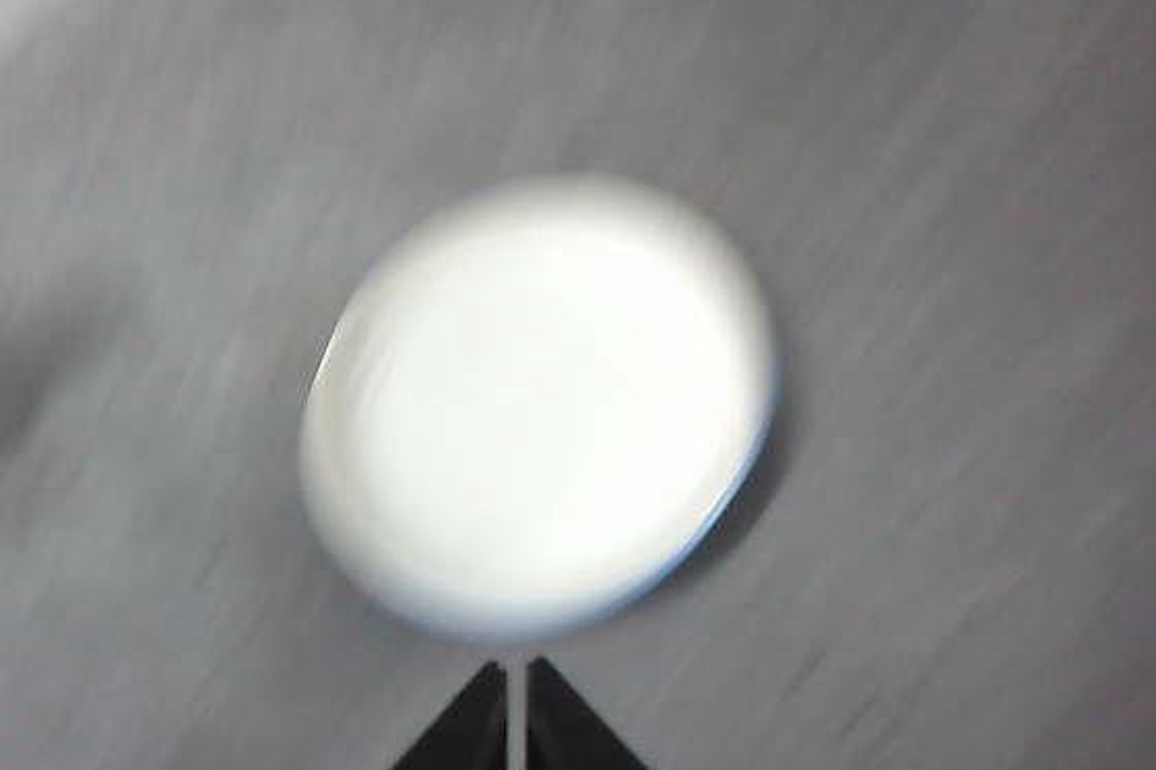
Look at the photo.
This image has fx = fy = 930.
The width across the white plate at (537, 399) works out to 10.2 inches.
